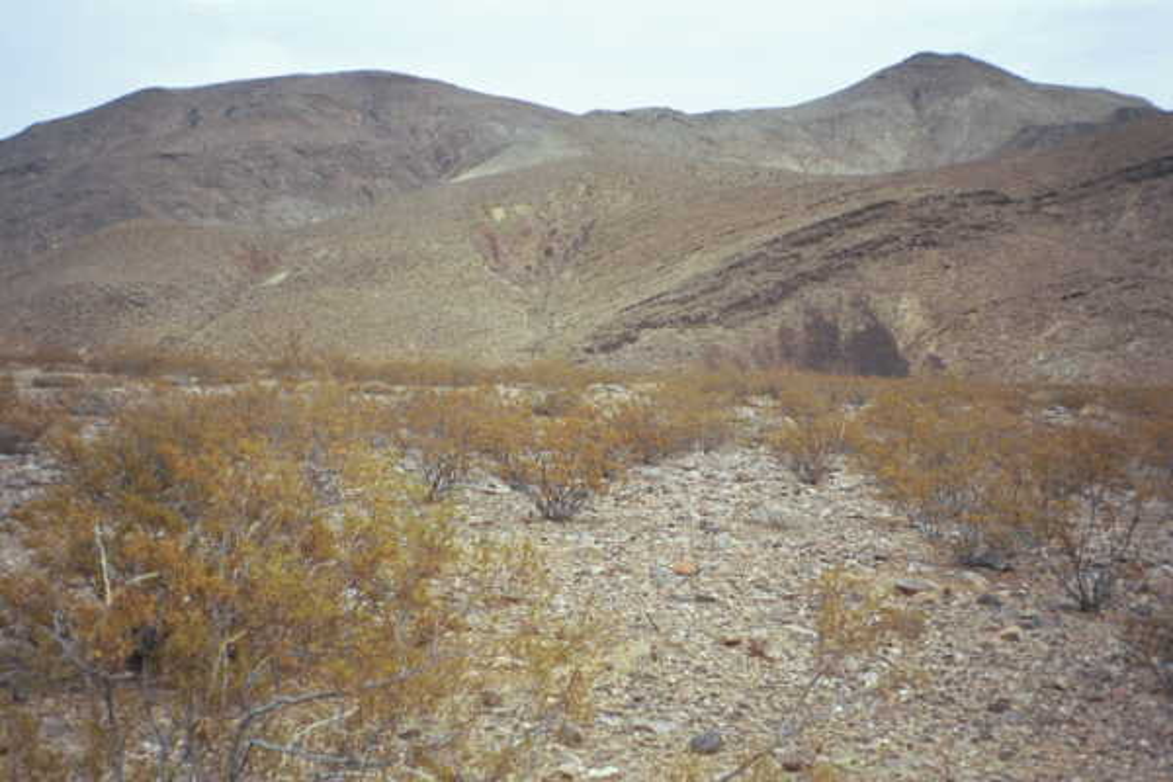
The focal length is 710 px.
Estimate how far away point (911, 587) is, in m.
5.80
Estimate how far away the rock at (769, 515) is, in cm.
748.0
